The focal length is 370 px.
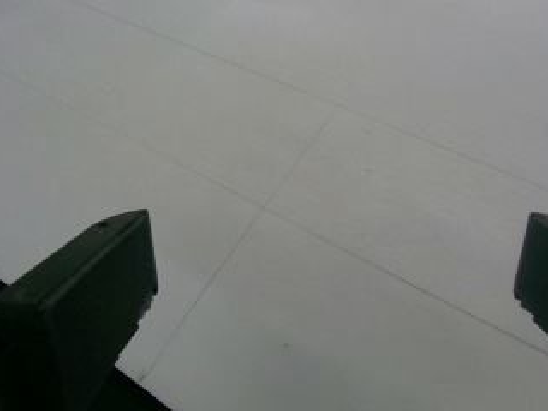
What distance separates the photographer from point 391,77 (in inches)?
10.31

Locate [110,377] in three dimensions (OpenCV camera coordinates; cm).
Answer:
(-7.8, 8.2, 18.3)

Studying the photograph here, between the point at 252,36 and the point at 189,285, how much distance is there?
8.00 inches

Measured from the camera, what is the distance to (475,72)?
0.257 metres

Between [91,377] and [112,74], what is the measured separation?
0.269 metres

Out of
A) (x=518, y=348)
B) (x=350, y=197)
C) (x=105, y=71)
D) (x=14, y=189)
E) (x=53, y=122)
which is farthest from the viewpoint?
(x=105, y=71)

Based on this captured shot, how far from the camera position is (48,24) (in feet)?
1.072

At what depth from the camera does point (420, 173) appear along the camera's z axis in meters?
0.221

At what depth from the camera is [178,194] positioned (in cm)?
23.1

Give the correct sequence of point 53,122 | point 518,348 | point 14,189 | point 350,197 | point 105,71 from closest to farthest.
point 518,348, point 350,197, point 14,189, point 53,122, point 105,71

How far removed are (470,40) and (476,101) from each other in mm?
65

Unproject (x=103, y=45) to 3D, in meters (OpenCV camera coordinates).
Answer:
(-0.136, -0.129, 0.308)

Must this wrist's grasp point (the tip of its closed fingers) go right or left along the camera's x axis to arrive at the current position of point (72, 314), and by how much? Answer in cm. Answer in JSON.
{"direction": "left", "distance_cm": 5.1}

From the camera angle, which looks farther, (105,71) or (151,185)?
(105,71)

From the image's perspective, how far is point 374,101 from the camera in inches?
9.94

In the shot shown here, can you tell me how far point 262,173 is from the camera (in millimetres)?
232

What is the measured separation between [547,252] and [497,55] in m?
0.249

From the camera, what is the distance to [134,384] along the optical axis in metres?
0.181

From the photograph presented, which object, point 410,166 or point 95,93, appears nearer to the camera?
point 410,166

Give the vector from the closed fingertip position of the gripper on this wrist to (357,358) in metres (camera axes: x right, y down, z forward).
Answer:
(0.023, 0.067, 0.063)

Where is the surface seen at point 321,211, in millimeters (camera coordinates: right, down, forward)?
(28, 3, 216)

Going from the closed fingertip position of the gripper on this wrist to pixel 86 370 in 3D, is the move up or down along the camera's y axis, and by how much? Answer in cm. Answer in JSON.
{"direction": "down", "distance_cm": 2.4}

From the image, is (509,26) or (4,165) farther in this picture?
(509,26)

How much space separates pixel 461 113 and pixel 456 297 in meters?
0.126

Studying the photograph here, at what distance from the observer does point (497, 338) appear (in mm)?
172

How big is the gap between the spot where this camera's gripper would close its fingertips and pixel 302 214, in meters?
0.104

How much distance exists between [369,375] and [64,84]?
0.947ft
